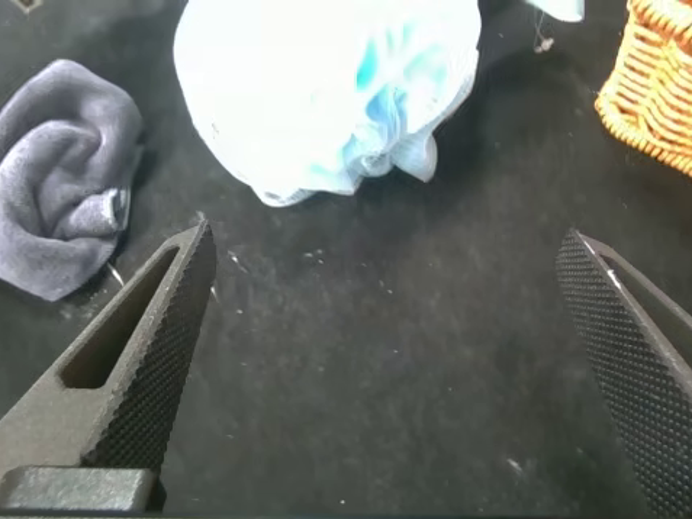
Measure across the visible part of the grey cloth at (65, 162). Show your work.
True size ≈ 12.6 cm
Endpoints: (6, 281), (106, 81)
Apparent size = √((106 − 6)² + (281 − 81)²) = 224 px
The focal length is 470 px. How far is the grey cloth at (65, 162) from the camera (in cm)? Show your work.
Distance from the camera = focal length × true size ÷ apparent size = 470 × 12.6 ÷ 224 = 26.4 cm
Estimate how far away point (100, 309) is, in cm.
26.2
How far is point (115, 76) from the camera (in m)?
0.35
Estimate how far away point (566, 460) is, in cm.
16.9
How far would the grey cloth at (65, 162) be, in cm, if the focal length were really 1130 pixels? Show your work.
Distance from the camera = focal length × true size ÷ apparent size = 1130 × 12.6 ÷ 224 = 63.6 cm
